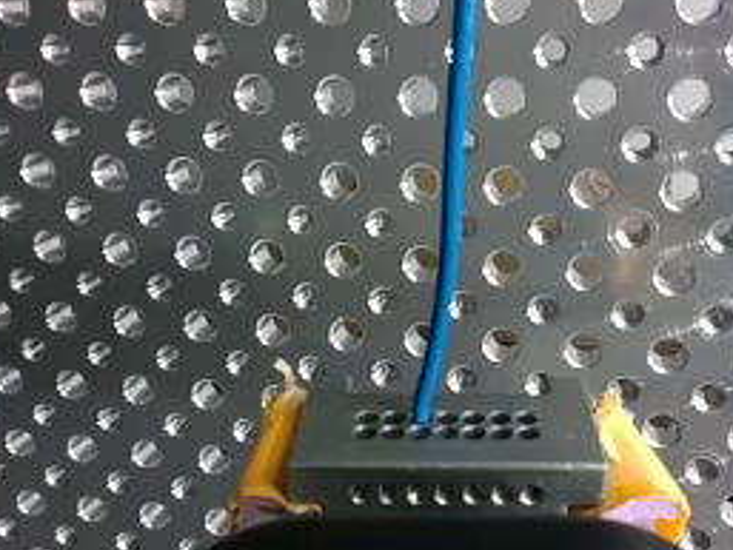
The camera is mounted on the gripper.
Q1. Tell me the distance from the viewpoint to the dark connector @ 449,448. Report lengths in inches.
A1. It's about 4.6 inches away.

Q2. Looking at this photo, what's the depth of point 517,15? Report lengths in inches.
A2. I'd estimate 7.4 inches.

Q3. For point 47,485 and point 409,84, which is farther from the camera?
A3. Point 47,485, it's more distant.

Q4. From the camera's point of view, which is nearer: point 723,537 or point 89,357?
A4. Point 723,537 is closest.

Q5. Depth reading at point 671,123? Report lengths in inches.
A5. Roughly 7.3 inches from the viewpoint.

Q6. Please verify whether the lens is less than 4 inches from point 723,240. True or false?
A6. false

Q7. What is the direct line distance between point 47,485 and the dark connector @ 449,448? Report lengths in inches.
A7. Somewhere around 7.2 inches.

